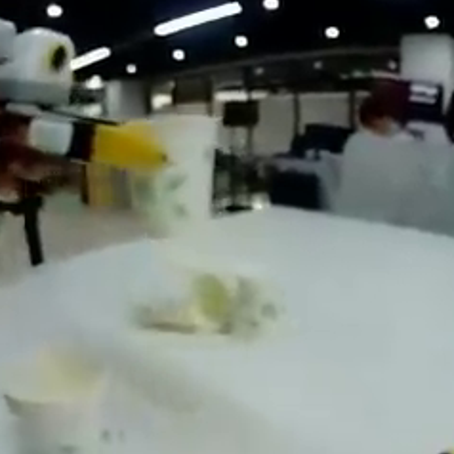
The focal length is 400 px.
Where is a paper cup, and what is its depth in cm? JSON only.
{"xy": [170, 195], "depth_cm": 27.4}
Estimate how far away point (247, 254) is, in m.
0.818
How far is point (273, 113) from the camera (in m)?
5.302
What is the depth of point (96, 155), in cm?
25.8
